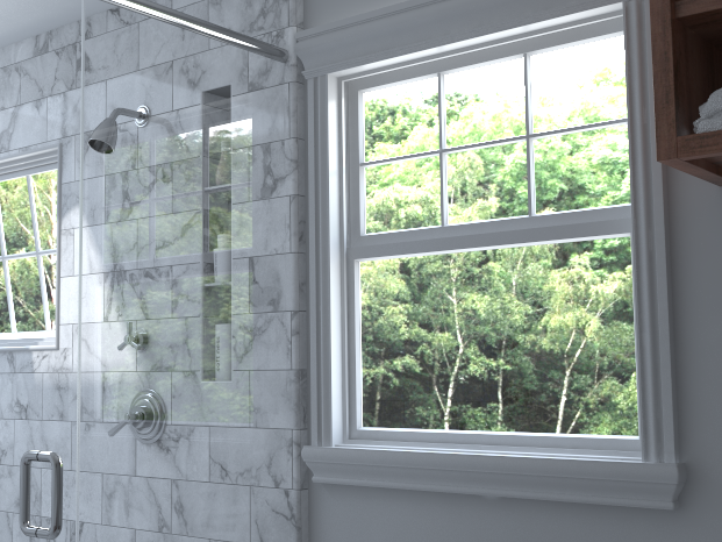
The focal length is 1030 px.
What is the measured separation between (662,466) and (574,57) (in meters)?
14.2

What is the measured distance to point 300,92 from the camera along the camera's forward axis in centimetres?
292

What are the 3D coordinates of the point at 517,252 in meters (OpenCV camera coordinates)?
(2.27, -0.26, 15.10)

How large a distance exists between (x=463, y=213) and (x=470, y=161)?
2.75 ft

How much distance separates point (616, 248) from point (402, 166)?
3456 mm

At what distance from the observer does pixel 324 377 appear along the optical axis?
2.78 metres

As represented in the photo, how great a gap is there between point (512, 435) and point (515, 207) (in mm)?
13060

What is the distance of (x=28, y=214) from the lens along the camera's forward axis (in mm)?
6090

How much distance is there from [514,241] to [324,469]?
789mm

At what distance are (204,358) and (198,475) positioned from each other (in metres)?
0.68

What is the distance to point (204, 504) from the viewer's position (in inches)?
204

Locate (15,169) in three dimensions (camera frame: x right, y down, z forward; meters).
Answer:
(-2.11, -0.62, 6.18)

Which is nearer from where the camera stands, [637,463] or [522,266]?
[637,463]

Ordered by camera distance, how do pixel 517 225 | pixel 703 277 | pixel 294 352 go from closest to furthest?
1. pixel 703 277
2. pixel 517 225
3. pixel 294 352

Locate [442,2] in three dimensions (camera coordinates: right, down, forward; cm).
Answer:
(20, -68, 262)

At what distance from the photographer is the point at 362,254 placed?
2816 mm

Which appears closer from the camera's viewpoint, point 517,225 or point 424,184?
point 517,225

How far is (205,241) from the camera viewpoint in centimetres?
607

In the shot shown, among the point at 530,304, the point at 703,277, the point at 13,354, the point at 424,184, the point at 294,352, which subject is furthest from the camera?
the point at 424,184

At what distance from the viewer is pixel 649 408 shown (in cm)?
225

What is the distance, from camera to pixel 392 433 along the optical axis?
2.72 meters

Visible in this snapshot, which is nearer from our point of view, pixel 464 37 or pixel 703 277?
pixel 703 277

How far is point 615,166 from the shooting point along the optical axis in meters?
15.1
